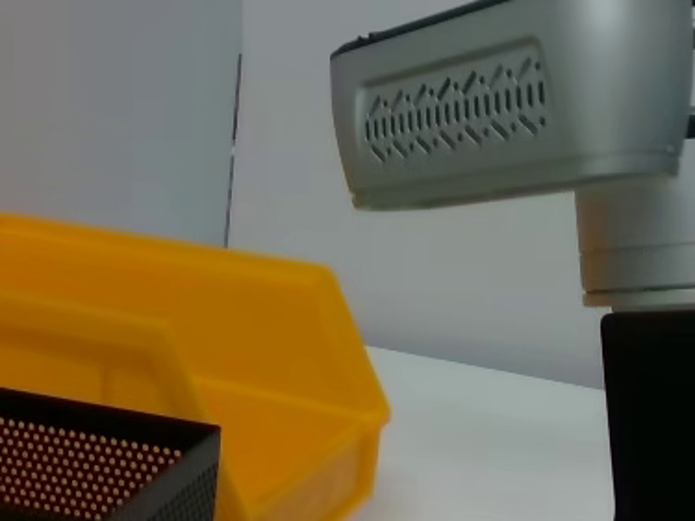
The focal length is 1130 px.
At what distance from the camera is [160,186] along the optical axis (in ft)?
2.65

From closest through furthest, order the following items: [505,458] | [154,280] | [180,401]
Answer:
1. [180,401]
2. [154,280]
3. [505,458]

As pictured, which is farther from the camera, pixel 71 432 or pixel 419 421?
pixel 419 421

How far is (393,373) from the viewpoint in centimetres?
79.8

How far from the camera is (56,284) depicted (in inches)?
21.54

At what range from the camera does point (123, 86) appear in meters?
0.74

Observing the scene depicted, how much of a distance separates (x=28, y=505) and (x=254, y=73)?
599mm

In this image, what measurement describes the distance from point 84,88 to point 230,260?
239 mm

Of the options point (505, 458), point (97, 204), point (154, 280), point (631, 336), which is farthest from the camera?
point (97, 204)

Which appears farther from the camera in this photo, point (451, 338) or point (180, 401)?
point (451, 338)

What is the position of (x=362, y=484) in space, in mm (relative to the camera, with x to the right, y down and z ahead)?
(6, 96, 488)

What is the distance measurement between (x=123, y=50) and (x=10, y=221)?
0.698 feet

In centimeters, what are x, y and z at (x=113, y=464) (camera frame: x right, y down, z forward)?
(-6.6, 5.7, 32.4)

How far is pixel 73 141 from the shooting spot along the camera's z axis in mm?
698

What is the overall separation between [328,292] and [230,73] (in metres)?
0.42

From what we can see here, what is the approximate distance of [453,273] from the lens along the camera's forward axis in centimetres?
86.6

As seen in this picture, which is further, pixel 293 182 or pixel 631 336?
pixel 293 182

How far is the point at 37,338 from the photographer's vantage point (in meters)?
0.40

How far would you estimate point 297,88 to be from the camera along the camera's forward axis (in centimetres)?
88.0

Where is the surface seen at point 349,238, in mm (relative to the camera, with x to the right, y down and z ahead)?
(1, -18, 887)

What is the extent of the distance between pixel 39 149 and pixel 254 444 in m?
0.26

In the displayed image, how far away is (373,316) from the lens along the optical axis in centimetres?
89.1
